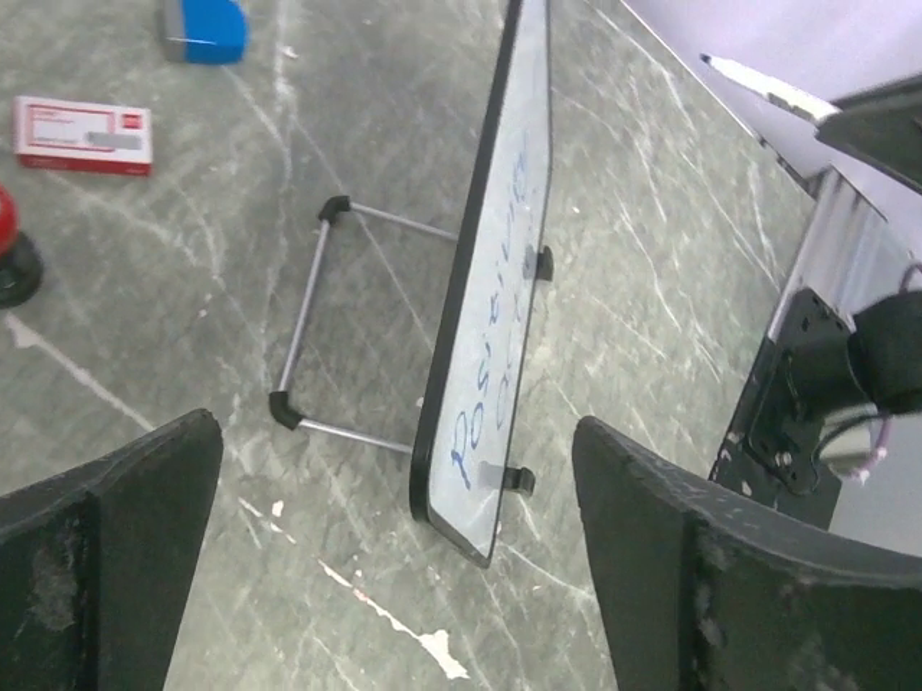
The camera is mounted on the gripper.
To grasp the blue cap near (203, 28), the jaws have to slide left.
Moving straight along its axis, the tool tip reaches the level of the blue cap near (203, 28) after 33 cm.
